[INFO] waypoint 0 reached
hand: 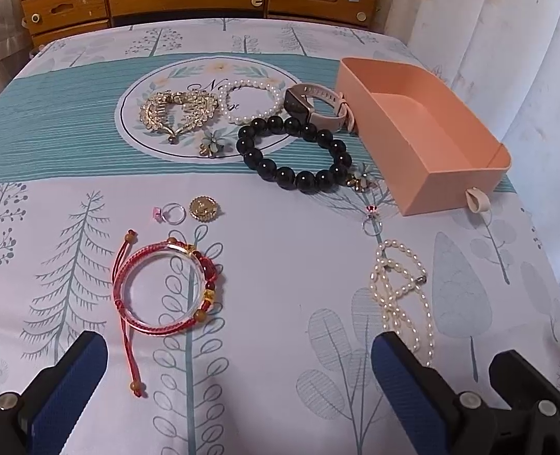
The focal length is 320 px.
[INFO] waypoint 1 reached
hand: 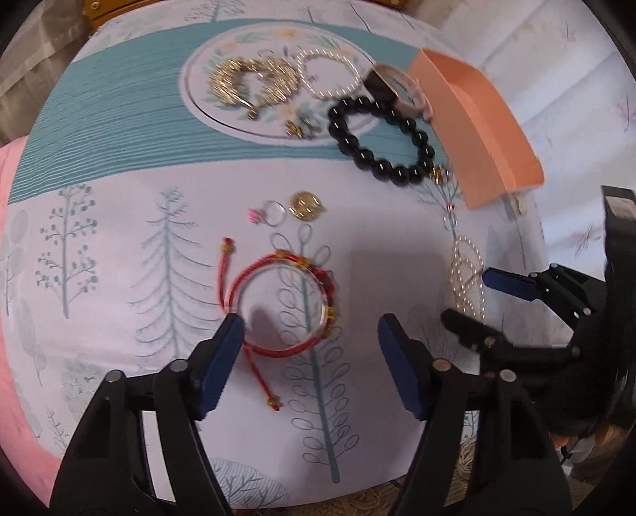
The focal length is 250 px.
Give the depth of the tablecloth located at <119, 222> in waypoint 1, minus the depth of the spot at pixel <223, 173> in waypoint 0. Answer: -113 mm.
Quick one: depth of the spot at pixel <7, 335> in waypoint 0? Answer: Roughly 143 mm.
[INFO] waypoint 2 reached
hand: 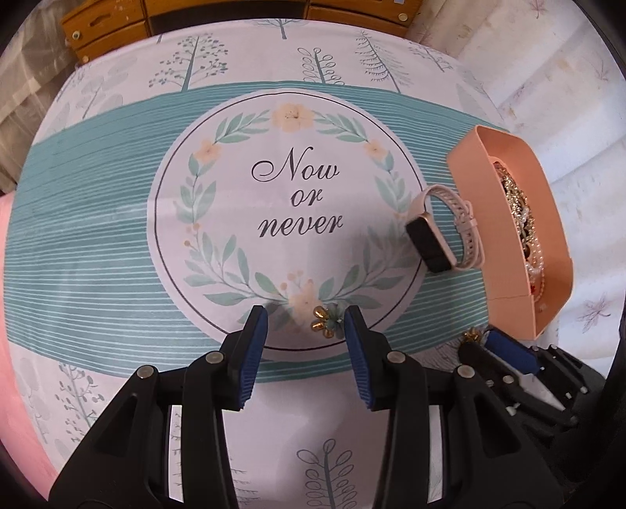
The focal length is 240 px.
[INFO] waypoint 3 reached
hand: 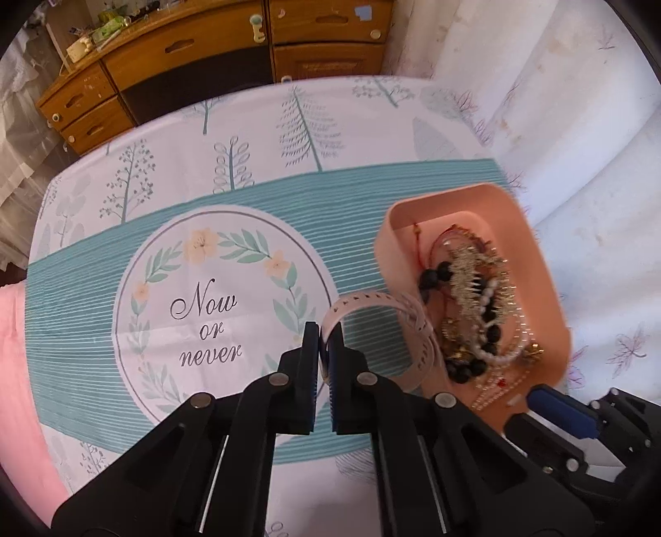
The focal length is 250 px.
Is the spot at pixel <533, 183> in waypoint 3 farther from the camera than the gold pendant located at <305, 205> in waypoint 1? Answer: Yes.
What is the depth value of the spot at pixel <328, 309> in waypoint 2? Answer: Roughly 138 mm.
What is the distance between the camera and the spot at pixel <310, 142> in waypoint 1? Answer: Roughly 168 mm.
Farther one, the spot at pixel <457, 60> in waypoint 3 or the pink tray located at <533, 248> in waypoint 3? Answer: The spot at pixel <457, 60> in waypoint 3.
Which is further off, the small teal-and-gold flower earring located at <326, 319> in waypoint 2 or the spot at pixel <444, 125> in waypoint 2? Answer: The spot at pixel <444, 125> in waypoint 2.
